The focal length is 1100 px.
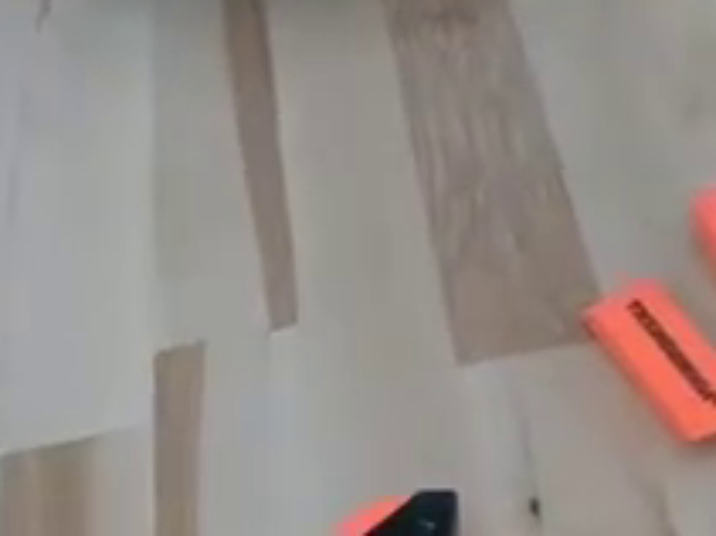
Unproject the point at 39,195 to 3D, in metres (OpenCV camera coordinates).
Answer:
(-0.104, -0.023, 0.388)

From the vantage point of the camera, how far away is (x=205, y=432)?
31.6 centimetres

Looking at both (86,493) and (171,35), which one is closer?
(86,493)

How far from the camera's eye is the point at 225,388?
32.5 centimetres

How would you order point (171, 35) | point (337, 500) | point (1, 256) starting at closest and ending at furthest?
point (337, 500), point (1, 256), point (171, 35)

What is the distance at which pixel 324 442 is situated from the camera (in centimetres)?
30.7

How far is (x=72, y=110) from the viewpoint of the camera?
414 mm

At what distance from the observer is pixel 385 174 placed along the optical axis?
37.0 centimetres

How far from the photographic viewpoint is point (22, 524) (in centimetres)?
30.6

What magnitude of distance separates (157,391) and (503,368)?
100mm

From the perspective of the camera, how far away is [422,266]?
0.343 m

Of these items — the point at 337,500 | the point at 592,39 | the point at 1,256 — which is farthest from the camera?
the point at 592,39

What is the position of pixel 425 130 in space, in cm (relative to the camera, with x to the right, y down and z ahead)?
(2.4, -4.6, 38.1)

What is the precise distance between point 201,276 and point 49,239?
2.19 inches

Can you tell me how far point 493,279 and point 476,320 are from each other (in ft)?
0.052

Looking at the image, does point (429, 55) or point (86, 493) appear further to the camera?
point (429, 55)

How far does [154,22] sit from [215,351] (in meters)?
0.161

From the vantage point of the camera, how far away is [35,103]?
419 mm

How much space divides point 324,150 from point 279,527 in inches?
5.50

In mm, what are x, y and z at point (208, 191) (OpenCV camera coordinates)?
(-47, -24, 378)

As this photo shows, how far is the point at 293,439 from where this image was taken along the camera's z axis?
1.016 ft

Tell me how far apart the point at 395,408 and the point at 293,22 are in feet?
0.588
